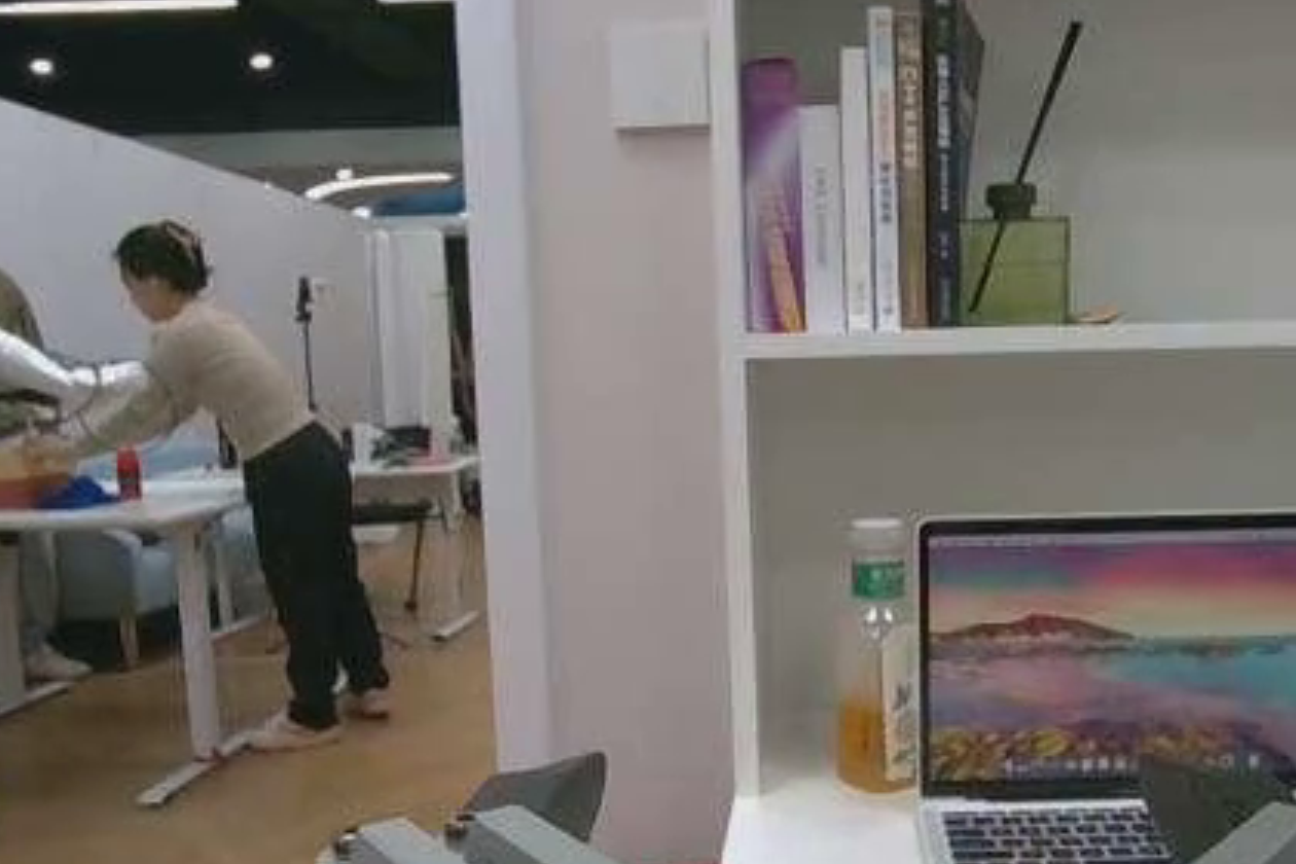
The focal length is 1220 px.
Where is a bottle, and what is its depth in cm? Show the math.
Position in the image: (880, 640)
Edges: (876, 519), (876, 791)
Size in the image = 791 − 519 = 272 px
Real size ≈ 20.3 cm
Depth = focal length × real size ÷ size in the image = 1220 × 20.3 ÷ 272 = 91.1 cm
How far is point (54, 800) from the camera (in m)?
3.00
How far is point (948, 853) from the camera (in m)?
0.78
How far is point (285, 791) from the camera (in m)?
3.05
